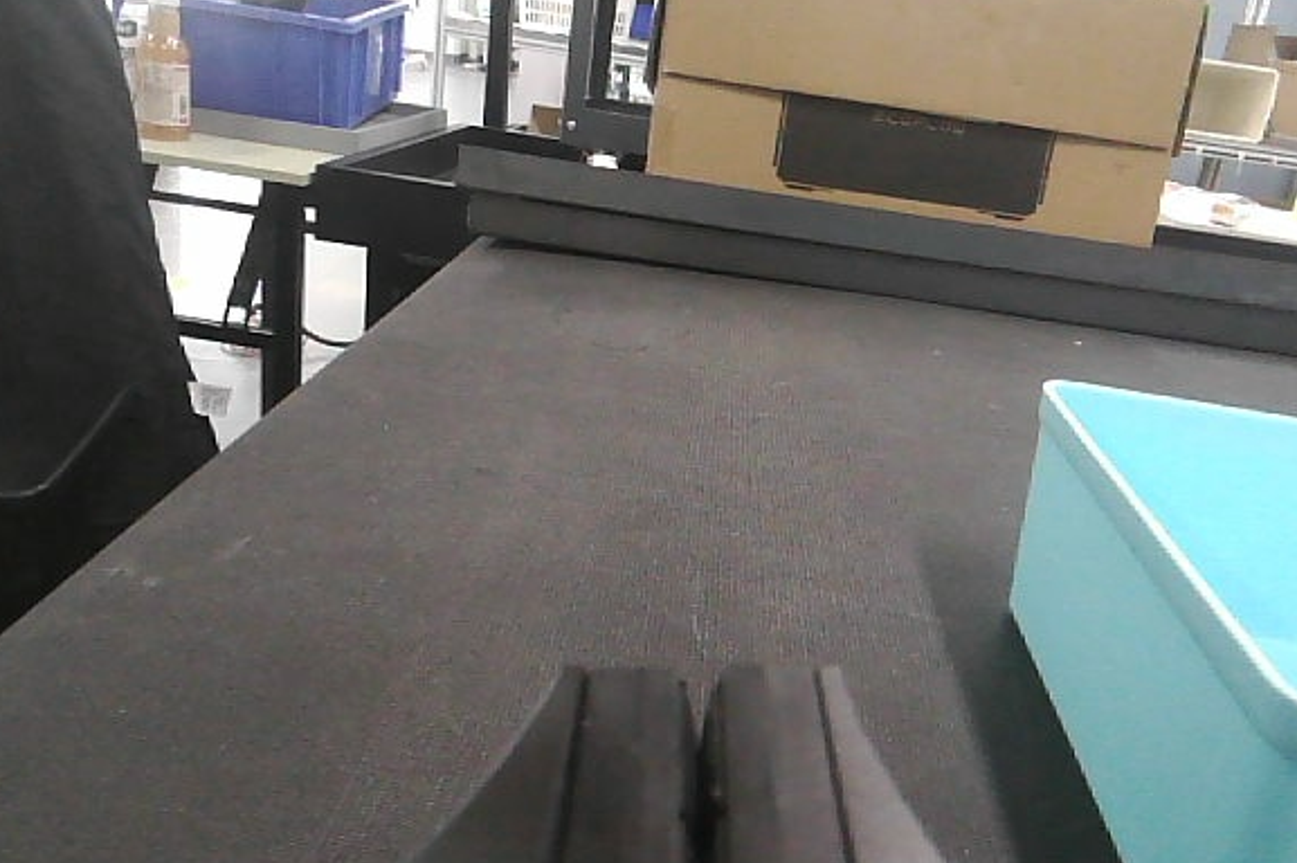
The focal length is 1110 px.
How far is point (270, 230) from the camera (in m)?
1.417
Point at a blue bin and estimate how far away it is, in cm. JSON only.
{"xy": [327, 61], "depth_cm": 150.7}
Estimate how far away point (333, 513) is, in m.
0.492
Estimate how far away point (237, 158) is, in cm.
138.8
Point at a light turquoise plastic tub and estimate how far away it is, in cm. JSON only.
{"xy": [1181, 691], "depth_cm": 30.6}
